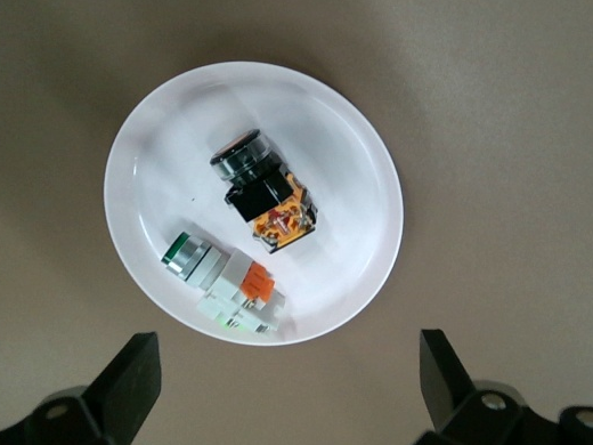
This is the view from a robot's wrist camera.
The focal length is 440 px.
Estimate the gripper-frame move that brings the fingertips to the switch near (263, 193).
0.019 metres left / 0.041 metres up / 0.091 metres forward
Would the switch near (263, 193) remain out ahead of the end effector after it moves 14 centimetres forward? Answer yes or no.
No
